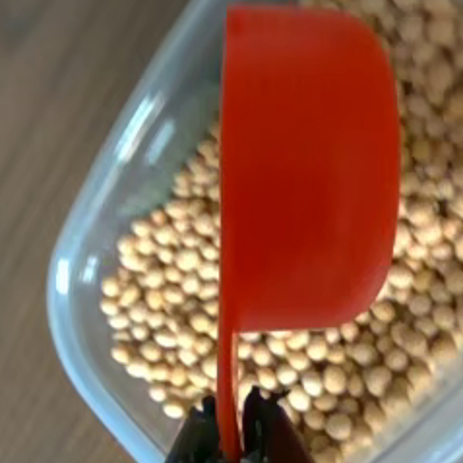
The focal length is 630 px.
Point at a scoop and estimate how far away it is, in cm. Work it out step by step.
Pixel: (310, 103)
Edges: (221, 232), (394, 235)
Span in pixels = sqrt((394 - 221)^2 + (235 - 232)^2) = 173 px
True span ≈ 2.9 cm
Depth = focal length * true span / span in pixels = 630 * 2.9 / 173 = 10.6 cm
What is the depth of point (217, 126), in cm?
18.2
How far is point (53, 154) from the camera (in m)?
0.281
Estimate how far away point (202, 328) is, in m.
0.189
